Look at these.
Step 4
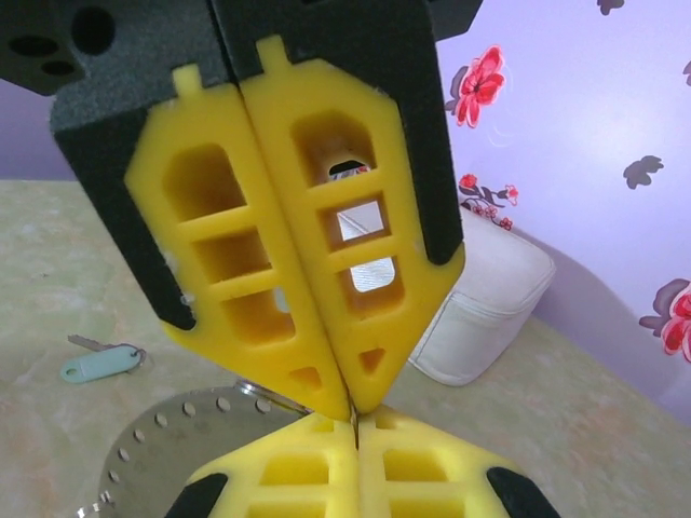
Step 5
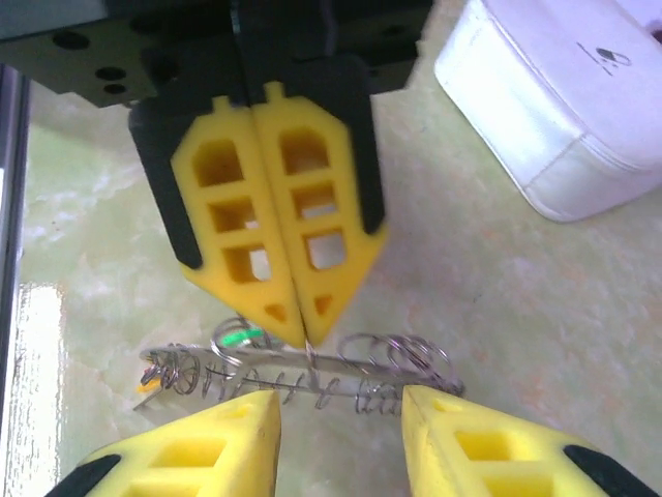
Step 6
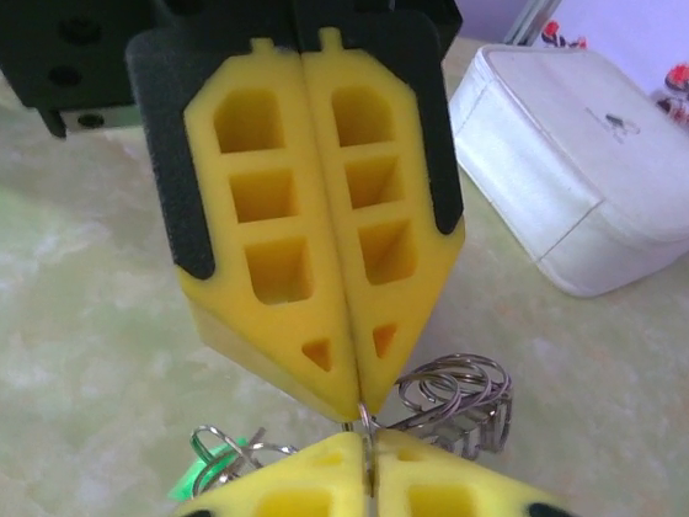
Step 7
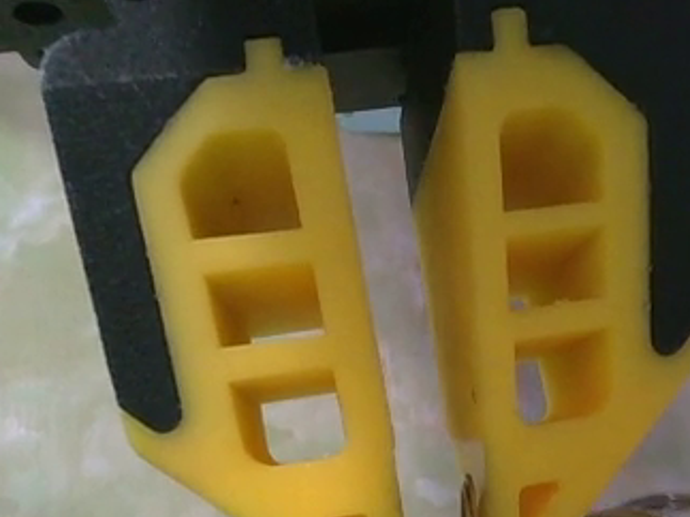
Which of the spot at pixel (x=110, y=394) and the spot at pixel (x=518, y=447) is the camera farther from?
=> The spot at pixel (x=110, y=394)
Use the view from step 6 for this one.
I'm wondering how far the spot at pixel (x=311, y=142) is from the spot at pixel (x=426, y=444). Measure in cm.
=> Approximately 5.5 centimeters
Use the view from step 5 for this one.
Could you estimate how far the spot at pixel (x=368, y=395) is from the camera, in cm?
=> Approximately 28.2 centimeters
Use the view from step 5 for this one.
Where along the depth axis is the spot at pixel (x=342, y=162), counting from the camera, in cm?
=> Approximately 9.0 centimeters
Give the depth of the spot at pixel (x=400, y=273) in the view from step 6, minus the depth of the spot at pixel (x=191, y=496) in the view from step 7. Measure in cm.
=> -18.3 centimeters
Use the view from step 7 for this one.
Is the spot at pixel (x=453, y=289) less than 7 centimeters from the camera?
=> No
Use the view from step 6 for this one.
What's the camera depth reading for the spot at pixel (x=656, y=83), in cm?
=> Approximately 62.1 centimeters
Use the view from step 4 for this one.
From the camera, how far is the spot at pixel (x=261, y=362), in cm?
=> Approximately 7.2 centimeters
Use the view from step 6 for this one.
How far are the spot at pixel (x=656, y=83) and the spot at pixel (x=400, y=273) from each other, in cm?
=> Approximately 70.7 centimeters
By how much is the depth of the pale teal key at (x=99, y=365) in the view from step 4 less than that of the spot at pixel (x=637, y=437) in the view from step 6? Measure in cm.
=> 6.6 centimeters
